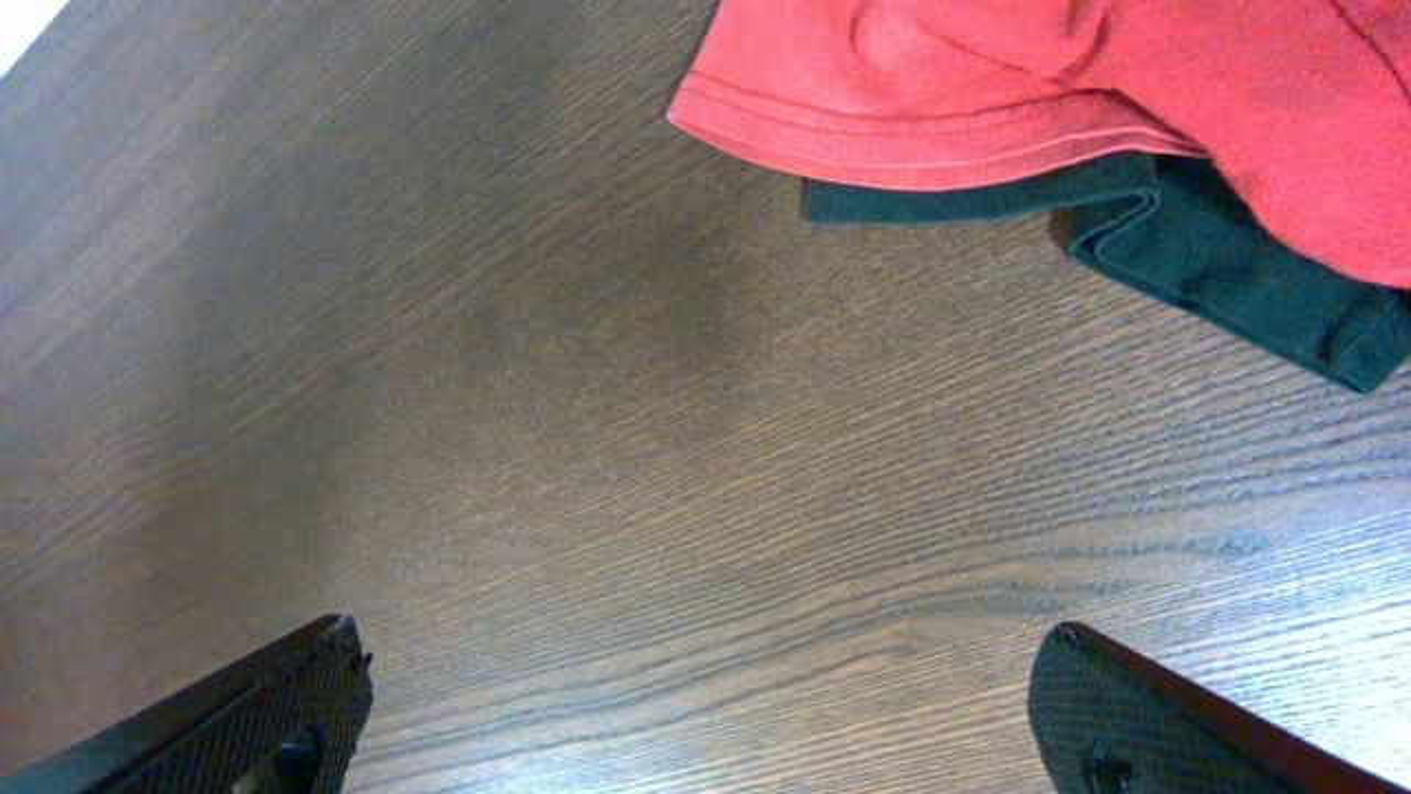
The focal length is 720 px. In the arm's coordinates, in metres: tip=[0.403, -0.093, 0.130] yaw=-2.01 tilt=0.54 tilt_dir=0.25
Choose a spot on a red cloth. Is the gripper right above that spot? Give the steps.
Red cloth: at (922, 95)
Going straight down, the gripper lands at: (859, 498)
Offset right in the picture ~ 0.019 m
Offset up in the picture ~ 0.120 m
Picture right, in the arm's axes = (cos(yaw), sin(yaw)) = (cos(-2.01), sin(-2.01)) = (-0.425, -0.905)
Picture up, in the arm's axes = (-sin(yaw), cos(yaw)) = (0.905, -0.425)
Move = offset right * picture right + offset up * picture up = 0.019 * (-0.425, -0.905) + 0.120 * (0.905, -0.425) = (0.101, -0.068) m
Goal = tip + move = (0.403, -0.093) + (0.101, -0.068) = (0.504, -0.161) m
Length of the move = sqrt(0.101**2 + (-0.068)**2) = 0.122 m
Lined up (within 0.02 m)? 0.122 >= 0.02, so no
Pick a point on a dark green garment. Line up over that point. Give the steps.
Dark green garment: at (1173, 239)
Going straight down, the gripper lands at: (859, 498)
Offset right in the picture ~ 0.083 m
Offset up in the picture ~ 0.074 m
Picture right, in the arm's axes = (cos(yaw), sin(yaw)) = (cos(-2.01), sin(-2.01)) = (-0.425, -0.905)
Picture up, in the arm's axes = (-sin(yaw), cos(yaw)) = (0.905, -0.425)
Move = offset right * picture right + offset up * picture up = 0.083 * (-0.425, -0.905) + 0.074 * (0.905, -0.425) = (0.032, -0.107) m
Goal = tip + move = (0.403, -0.093) + (0.032, -0.107) = (0.435, -0.200) m
Length of the move = sqrt(0.032**2 + (-0.107)**2) = 0.112 m
Lined up to begin with (within 0.02 m)? 0.112 >= 0.02, so no
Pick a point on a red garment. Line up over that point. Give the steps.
Red garment: at (830, 91)
Going straight down, the gripper lands at: (859, 498)
Offset right in the picture ~ -0.008 m
Offset up in the picture ~ 0.125 m
Picture right, in the arm's axes = (cos(yaw), sin(yaw)) = (cos(-2.01), sin(-2.01)) = (-0.425, -0.905)
Picture up, in the arm's axes = (-sin(yaw), cos(yaw)) = (0.905, -0.425)
Move = offset right * picture right + offset up * picture up = -0.008 * (-0.425, -0.905) + 0.125 * (0.905, -0.425) = (0.117, -0.046) m
Goal = tip + move = (0.403, -0.093) + (0.117, -0.046) = (0.520, -0.139) m
Length of the move = sqrt(0.117**2 + (-0.046)**2) = 0.126 m
Lined up to begin with (within 0.02 m)? 0.126 >= 0.02, so no
